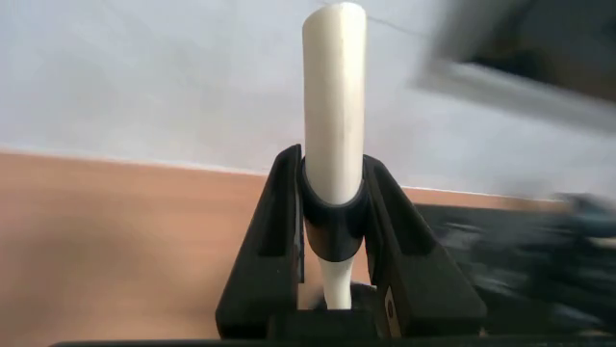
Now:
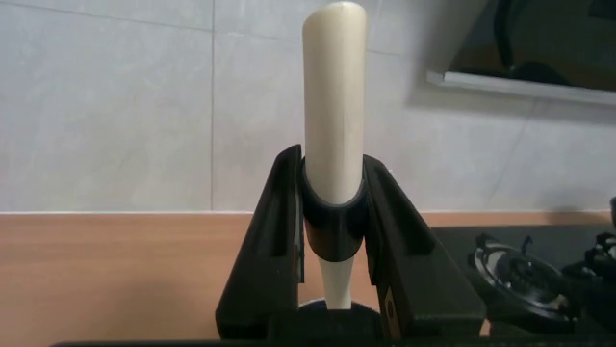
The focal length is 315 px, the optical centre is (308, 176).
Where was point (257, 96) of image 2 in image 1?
[264, 55]
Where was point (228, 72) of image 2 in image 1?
[237, 25]
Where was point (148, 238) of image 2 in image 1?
[139, 191]
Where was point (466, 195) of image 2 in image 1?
[444, 176]
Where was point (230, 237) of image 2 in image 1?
[222, 197]
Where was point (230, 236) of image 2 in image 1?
[222, 196]
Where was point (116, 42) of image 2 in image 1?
out of view
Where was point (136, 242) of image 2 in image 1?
[126, 194]
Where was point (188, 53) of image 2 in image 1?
out of view
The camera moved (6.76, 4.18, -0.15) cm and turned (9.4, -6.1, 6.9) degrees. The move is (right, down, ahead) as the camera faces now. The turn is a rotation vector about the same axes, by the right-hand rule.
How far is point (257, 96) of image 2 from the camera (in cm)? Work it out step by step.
Same point in image 1: (264, 55)
Lens distortion: small
With the camera's turn undone = (264, 55) rotated by (-9.4, 6.1, -6.9) degrees = (289, 116)
Disparity in x = 289 − 257 = 32 px
Pixels from centre = 289 − 308 = -19 px
Depth = (focal length × move right − pixels from centre × move ahead) ÷ disparity = (315 × 6.76 − (-19) × (-0.15)) ÷ 32 = (2129.4 − 2.85) ÷ 32 = 2126.55 ÷ 32 = 66.5 cm
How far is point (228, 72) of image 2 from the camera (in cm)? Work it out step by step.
Same point in image 1: (237, 25)
Lens distortion: small
With the camera's turn undone = (237, 25) rotated by (-9.4, 6.1, -6.9) degrees = (261, 93)
Disparity in x = 261 − 228 = 33 px
Pixels from centre = 261 − 308 = -47 px
Depth = (focal length × move right − pixels from centre × move ahead) ÷ disparity = (315 × 6.76 − (-47) × (-0.15)) ÷ 33 = (2129.4 − 7.05) ÷ 33 = 2122.35 ÷ 33 = 64.3 cm
